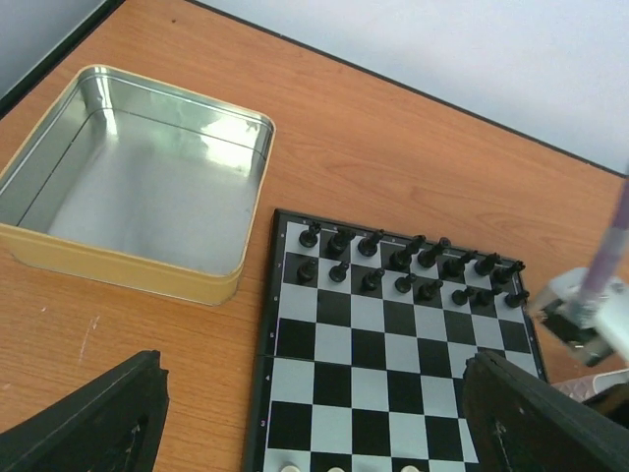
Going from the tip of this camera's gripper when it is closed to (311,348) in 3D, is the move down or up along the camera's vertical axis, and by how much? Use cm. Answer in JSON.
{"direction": "down", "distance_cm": 5.5}

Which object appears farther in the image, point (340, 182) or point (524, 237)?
point (524, 237)

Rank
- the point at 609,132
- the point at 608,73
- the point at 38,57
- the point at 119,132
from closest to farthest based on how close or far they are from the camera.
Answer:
1. the point at 119,132
2. the point at 38,57
3. the point at 608,73
4. the point at 609,132

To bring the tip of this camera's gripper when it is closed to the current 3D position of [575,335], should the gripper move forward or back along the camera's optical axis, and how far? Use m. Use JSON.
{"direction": "forward", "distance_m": 0.088}

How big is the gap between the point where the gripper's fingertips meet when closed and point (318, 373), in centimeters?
22.1

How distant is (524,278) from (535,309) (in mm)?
276

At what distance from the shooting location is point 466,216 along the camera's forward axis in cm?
46.5

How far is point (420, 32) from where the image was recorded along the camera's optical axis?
1.750 ft

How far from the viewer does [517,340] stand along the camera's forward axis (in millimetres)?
374

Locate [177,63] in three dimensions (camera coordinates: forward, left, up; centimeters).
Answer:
(45.9, 16.1, 20.9)

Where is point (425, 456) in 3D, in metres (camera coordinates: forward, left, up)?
(0.293, -0.087, -0.169)

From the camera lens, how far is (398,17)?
521mm

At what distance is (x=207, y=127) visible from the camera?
0.388m

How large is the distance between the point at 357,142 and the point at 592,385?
1.128ft

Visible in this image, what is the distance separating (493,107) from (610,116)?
0.171 m

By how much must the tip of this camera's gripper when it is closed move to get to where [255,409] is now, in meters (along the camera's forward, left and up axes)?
(0.182, 0.042, -0.090)

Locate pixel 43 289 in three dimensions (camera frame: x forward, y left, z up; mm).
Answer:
(291, 205, -40)

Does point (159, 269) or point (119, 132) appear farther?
point (119, 132)

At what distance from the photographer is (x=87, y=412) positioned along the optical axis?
0.210ft

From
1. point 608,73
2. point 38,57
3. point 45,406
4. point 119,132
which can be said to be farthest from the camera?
point 608,73

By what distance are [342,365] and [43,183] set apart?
290mm

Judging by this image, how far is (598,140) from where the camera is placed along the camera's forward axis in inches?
24.34

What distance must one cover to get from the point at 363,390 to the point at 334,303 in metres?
0.075

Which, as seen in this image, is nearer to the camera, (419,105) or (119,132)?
(119,132)

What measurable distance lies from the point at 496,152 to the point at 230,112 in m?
0.389

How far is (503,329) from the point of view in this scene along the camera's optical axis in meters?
0.376

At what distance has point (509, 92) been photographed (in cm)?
58.0
